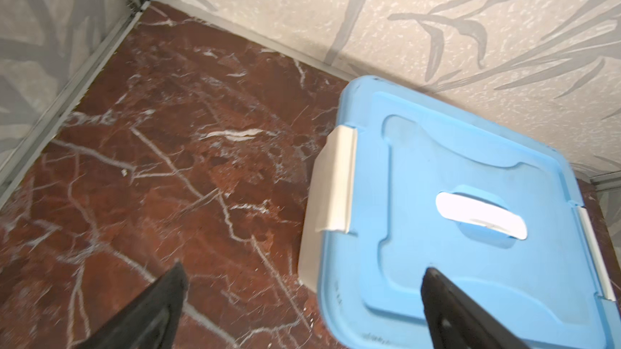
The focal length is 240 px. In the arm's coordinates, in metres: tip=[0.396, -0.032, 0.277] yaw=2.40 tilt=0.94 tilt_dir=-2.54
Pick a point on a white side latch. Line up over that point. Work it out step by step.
White side latch: at (334, 184)
Where the gripper would land: (239, 272)
Error right in the image ≈ 0.060 m
Error up in the image ≈ 0.067 m
Image right, in the arm's axes = (cos(yaw), sin(yaw)) = (cos(2.40), sin(2.40)) = (-0.737, 0.675)
Image up, in the arm's axes = (-sin(yaw), cos(yaw)) = (-0.675, -0.737)
Move = error right * image right + error up * image up = 0.060 * (-0.737, 0.675) + 0.067 * (-0.675, -0.737) = (-0.089, -0.009) m
Target = tip + move = (0.396, -0.032) + (-0.089, -0.009) = (0.307, -0.041) m
Length of the move = sqrt((-0.089)^2 + (-0.009)^2) = 0.089 m
Lined up to begin with (within 0.02 m)? 0.089 >= 0.02, so no
